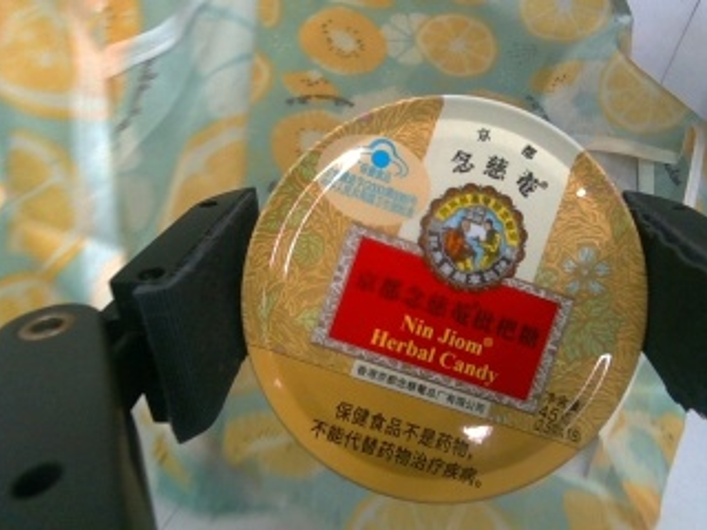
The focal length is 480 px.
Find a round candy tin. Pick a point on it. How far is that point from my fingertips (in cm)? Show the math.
Where the fingertips would meet: pixel (425, 244), depth ≈ 10.8 cm
Round candy tin: pixel (445, 283), depth ≈ 7.6 cm
Forward = object depth - fingertip depth = 7.6 - 10.8 = -3.2 cm
Right of the fingertips ≈ 0.2 cm
Down from the fingertips ≈ 0.8 cm
Total distance = √(forward² + right² + down²) = √((-3.2)² + 0.2² + 0.8²) = 3.3 cm
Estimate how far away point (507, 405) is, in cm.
7.7
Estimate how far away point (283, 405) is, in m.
0.075
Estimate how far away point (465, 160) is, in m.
0.077
